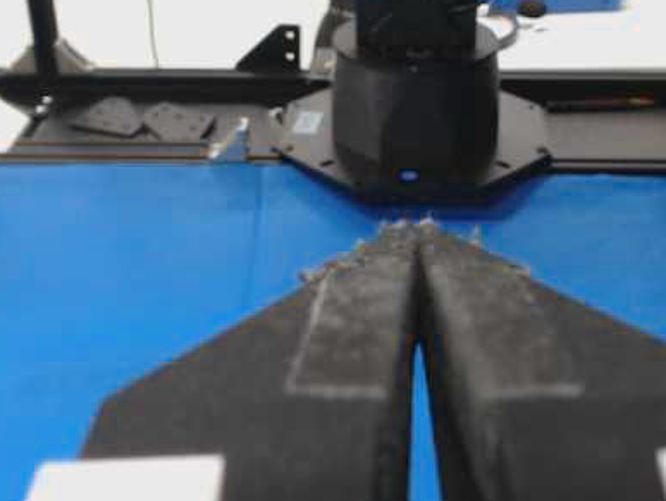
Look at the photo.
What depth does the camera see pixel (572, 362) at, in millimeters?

97 mm

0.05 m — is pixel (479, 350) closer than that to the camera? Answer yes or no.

no

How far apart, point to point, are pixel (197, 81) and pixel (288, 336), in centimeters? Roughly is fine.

72 cm

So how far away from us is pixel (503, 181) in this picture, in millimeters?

631 mm

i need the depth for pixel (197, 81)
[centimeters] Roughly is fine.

81 cm

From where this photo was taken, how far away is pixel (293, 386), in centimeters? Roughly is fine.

9 cm

